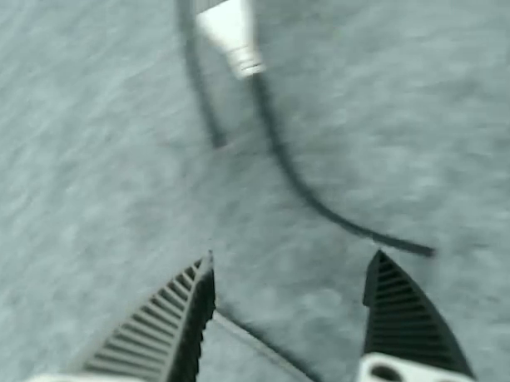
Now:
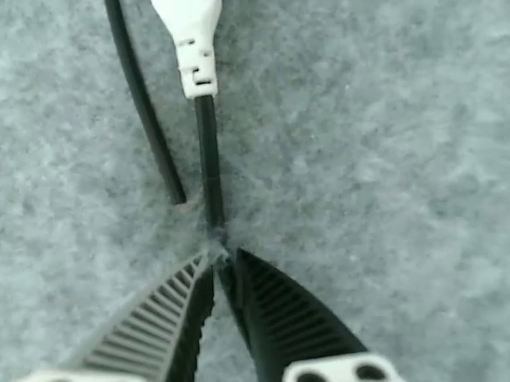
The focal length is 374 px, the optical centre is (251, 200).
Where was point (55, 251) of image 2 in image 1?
[148, 182]
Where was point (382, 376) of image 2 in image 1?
on the gripper
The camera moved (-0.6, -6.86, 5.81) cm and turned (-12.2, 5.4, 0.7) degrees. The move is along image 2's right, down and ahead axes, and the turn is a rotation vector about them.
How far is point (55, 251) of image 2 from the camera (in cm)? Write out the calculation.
Same point in image 1: (148, 182)
Lens distortion: small
Corrected for the turn = (148, 182) rotated by (12.2, -5.4, -0.7) degrees = (104, 100)
Shift in y = 100 - 251 = -151 px
Pixels from centre = 100 - 200 = -100 px
Depth = (focal length × move down - pixels from centre × move ahead) / shift = (374 × (-6.86) - (-100) × 5.81) / (-151) = (-2565.64 - (-581)) / (-151) = -1984.64 / (-151) = 13.1 cm
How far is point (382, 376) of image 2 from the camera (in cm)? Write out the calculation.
Same point in image 1: it moves with the camera, so can't triangulate
Depth by eye ≈ 7.4 cm
